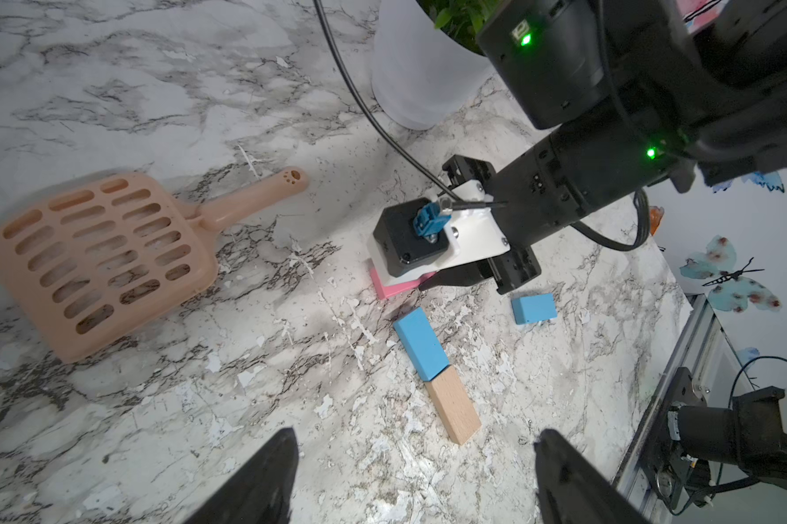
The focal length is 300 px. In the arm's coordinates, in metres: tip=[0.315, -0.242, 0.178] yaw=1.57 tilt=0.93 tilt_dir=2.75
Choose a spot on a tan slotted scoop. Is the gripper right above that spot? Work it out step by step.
Tan slotted scoop: pixel (100, 257)
Where the gripper would land: (318, 411)
Error right in the image ~ -0.143 m
Error up in the image ~ 0.085 m
Image right, in the arm's axes = (cos(yaw), sin(yaw)) = (cos(1.57), sin(1.57)) = (0.001, 1.000)
Image up, in the arm's axes = (-sin(yaw), cos(yaw)) = (-1.000, 0.001)
Move = error right * image right + error up * image up = -0.143 * (0.001, 1.000) + 0.085 * (-1.000, 0.001) = (-0.085, -0.143) m
New position = tip + move = (0.315, -0.242) + (-0.085, -0.143) = (0.230, -0.385) m
Distance to move = sqrt((-0.085)**2 + (-0.143)**2) = 0.166 m
Lined up (within 0.02 m)? 0.166 >= 0.02, so no
